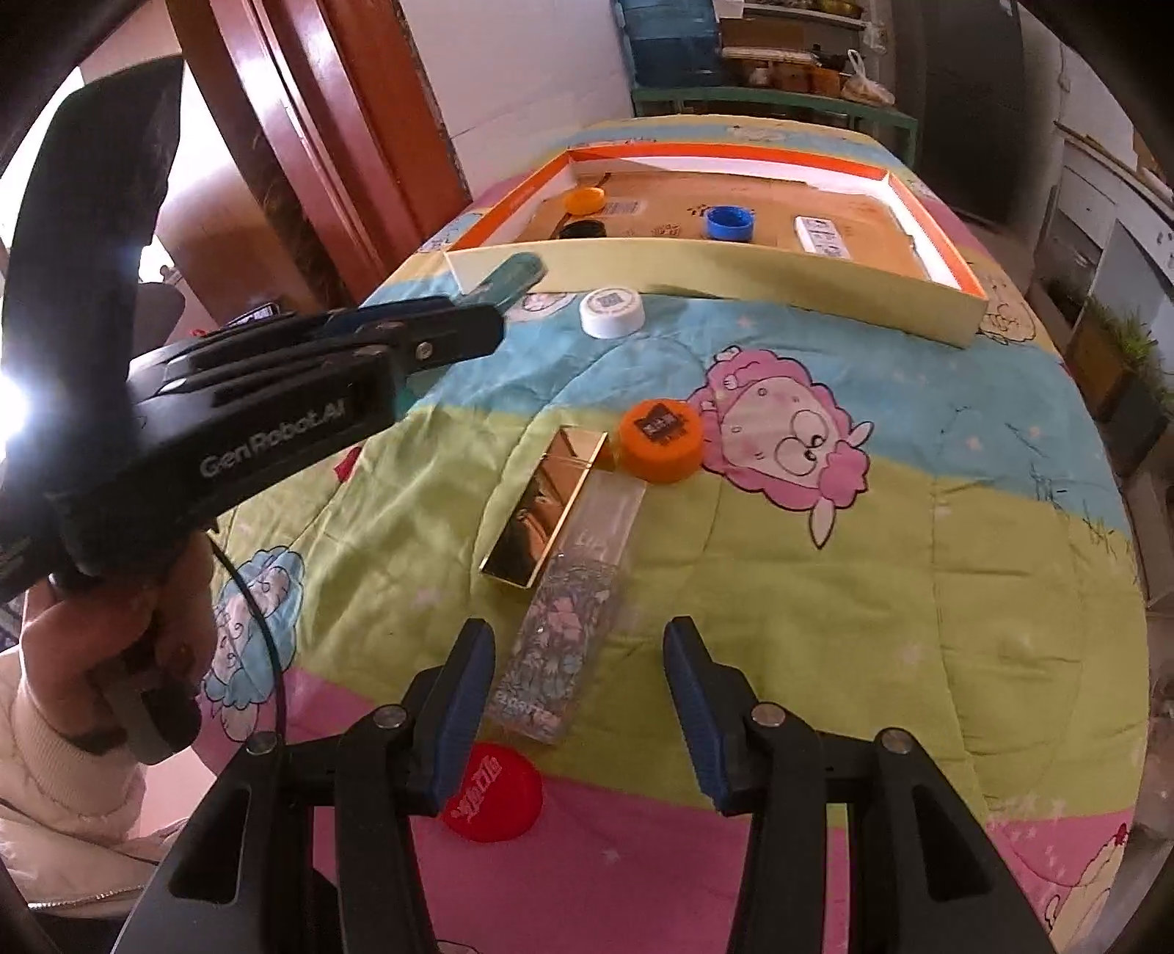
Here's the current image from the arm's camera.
The orange cap at (662, 445) and the cartoon-print cloth at (899, 534): distance? -> 8.9 cm
Could you tell me the width of the orange cap at (662, 445)? -> 2.8 cm
What is the depth value of the cartoon-print cloth at (899, 534)? -> 12.5 cm
What depth would a depth sensor at the camera report for the orange cap at (662, 445)? -> 14.7 cm
